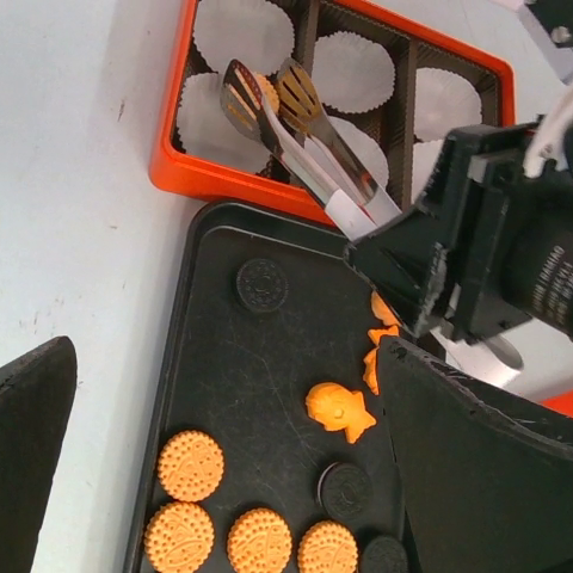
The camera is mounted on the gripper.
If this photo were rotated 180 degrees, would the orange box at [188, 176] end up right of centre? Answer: yes
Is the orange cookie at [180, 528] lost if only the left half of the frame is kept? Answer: no
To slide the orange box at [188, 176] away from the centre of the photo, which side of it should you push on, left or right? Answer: right
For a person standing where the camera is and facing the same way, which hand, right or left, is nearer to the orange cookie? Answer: left
